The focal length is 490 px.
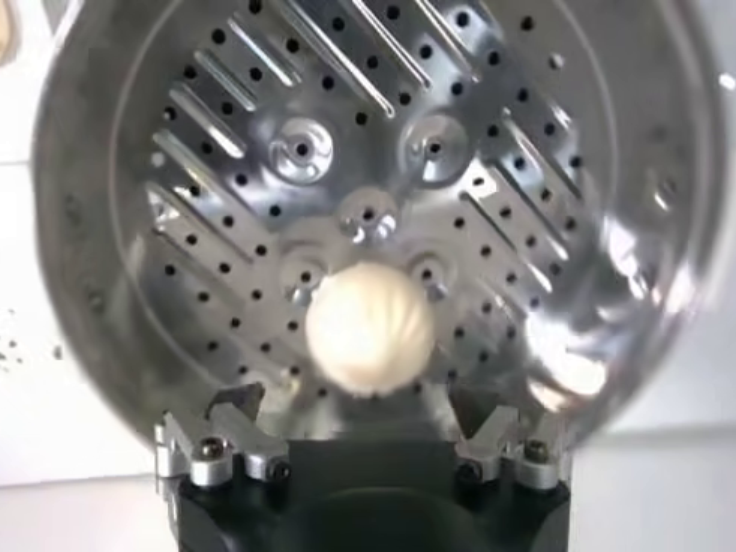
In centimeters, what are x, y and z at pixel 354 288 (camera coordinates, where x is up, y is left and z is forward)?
(-0.7, 0.8, 26.7)

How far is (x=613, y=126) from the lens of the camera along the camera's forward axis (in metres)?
0.272

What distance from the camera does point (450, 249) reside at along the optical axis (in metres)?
0.295

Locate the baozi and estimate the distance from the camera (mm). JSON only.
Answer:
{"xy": [369, 329], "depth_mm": 261}

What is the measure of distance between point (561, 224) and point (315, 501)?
0.739 feet

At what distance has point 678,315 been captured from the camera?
0.783ft

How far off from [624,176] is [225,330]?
0.244 meters

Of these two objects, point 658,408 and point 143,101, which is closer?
point 143,101

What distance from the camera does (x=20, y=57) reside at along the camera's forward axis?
1.128 feet

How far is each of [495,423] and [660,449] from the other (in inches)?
18.22

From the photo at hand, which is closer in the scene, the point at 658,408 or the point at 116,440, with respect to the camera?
the point at 116,440

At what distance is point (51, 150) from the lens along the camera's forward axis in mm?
189

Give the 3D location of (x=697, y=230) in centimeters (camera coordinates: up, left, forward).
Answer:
(2.1, -14.9, 23.2)

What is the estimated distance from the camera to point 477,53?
0.844ft

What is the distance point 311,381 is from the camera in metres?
0.315

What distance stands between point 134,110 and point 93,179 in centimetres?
4.1

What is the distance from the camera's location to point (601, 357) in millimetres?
270

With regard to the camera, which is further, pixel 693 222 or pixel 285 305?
pixel 285 305
